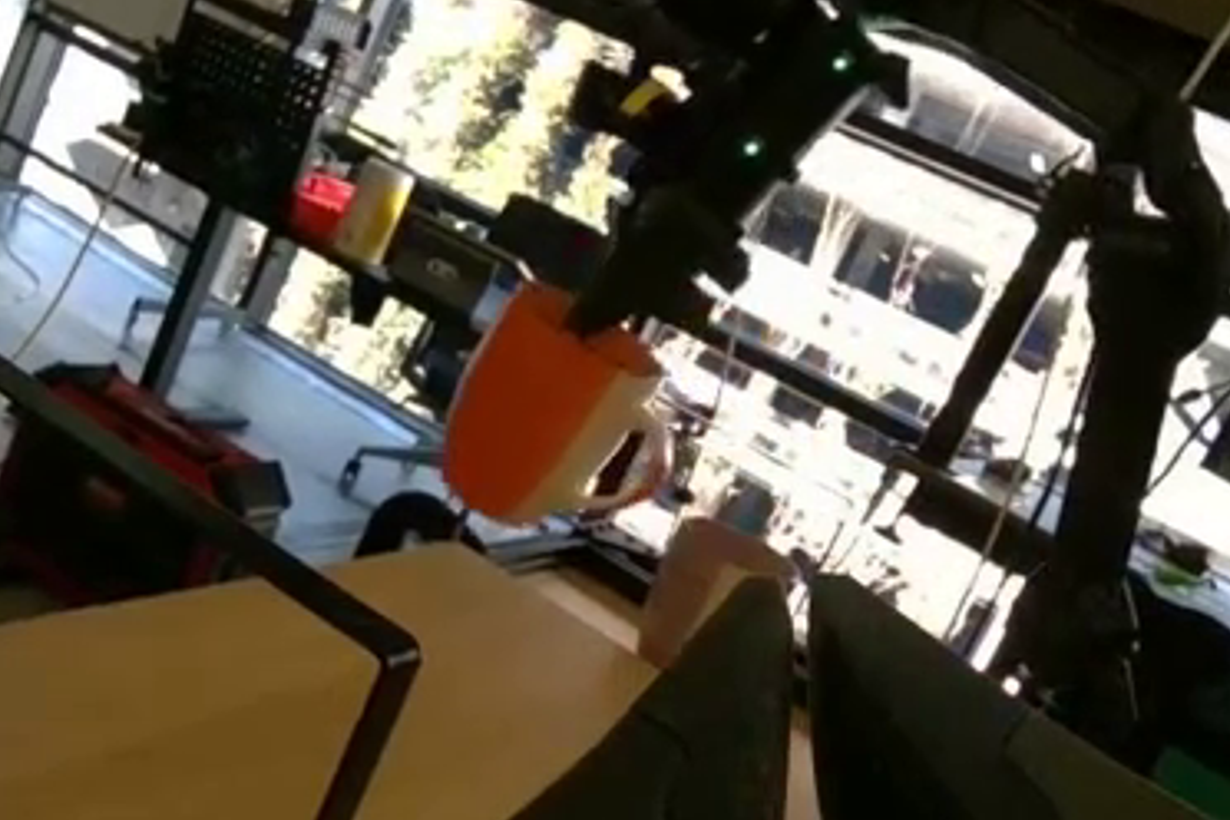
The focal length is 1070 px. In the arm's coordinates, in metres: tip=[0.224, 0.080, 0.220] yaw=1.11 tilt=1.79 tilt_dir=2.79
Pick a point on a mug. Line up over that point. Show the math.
Mug: at (553, 401)
Going straight down, the gripper lands: below the image
Error right in the image: about -0.065 m
Error up in the image: about 0.434 m
Image right, in the arm's axes = (cos(yaw), sin(yaw)) = (cos(1.11), sin(1.11)) = (0.445, 0.896)
Image up, in the arm's axes = (-sin(yaw), cos(yaw)) = (-0.896, 0.445)
Move = error right * image right + error up * image up = -0.065 * (0.445, 0.896) + 0.434 * (-0.896, 0.445) = (-0.418, 0.135) m
New position = tip + move = (0.224, 0.080) + (-0.418, 0.135) = (-0.194, 0.215) m
Length of the move = sqrt((-0.418)^2 + 0.135^2) = 0.439 m
Lined up before the move (within 0.02 m)? 0.439 >= 0.02, so no
